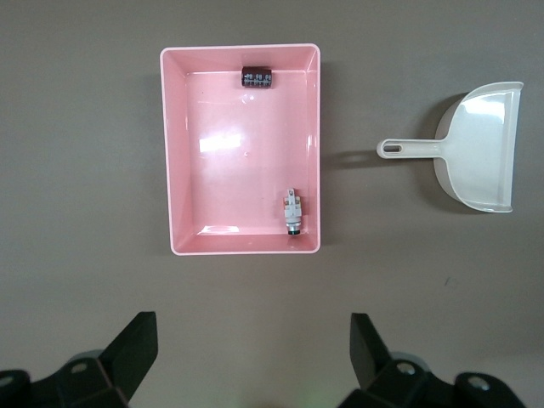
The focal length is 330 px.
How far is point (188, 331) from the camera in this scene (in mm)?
646

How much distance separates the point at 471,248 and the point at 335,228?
0.269 m

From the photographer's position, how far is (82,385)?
0.313 feet

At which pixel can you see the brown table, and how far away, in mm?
(77, 153), 602 mm

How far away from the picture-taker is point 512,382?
669mm

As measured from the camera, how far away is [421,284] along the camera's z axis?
64.2cm

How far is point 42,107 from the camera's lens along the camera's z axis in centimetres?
59.1

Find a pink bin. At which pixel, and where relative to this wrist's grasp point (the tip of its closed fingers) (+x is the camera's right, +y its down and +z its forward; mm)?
(240, 246), offset (-48, 4, 390)

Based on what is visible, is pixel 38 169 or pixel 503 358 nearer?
pixel 38 169

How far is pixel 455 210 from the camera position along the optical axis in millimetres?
625

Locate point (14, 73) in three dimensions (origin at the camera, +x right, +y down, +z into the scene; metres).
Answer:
(-0.465, -0.239, 0.584)

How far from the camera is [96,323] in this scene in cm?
64.2

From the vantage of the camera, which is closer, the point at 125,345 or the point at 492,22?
the point at 125,345

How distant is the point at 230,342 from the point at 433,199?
480 mm

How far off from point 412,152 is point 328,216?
18.5cm

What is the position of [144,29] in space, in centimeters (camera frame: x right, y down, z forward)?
(-23.1, -31.6, 57.8)

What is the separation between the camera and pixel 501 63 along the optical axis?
592 mm

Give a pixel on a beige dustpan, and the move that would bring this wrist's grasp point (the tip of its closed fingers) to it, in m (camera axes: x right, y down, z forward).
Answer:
[476, 149], offset (0.385, -0.171, 0.443)

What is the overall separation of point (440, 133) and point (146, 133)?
535 millimetres

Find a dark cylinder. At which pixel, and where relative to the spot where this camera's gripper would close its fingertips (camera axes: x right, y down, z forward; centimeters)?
[257,76], offset (-2.0, -28.9, 40.6)
